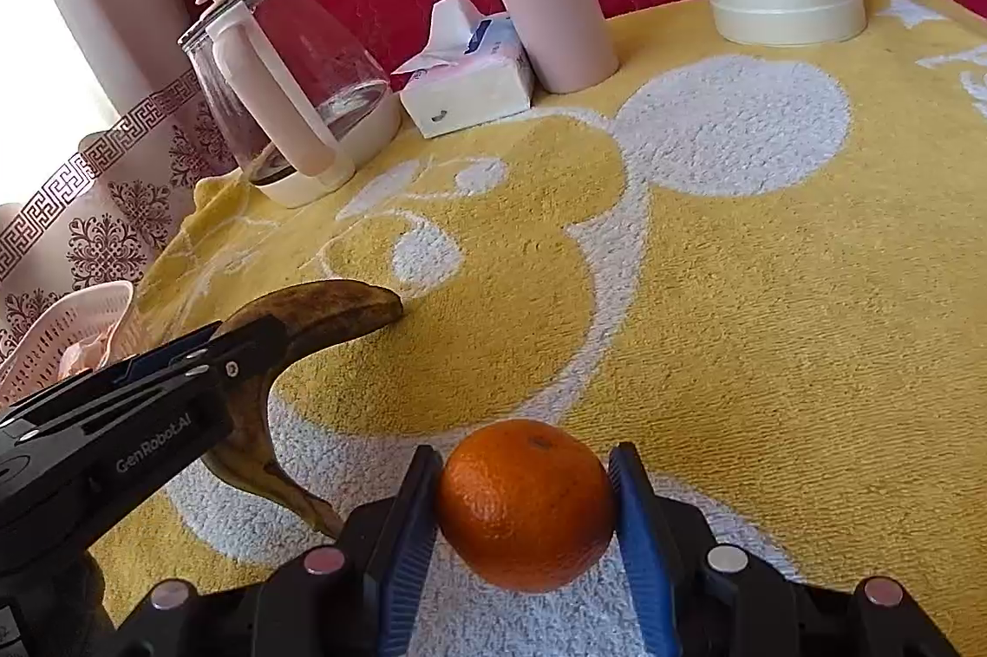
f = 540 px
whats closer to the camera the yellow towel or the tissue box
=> yellow towel
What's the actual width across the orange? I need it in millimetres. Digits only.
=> 35
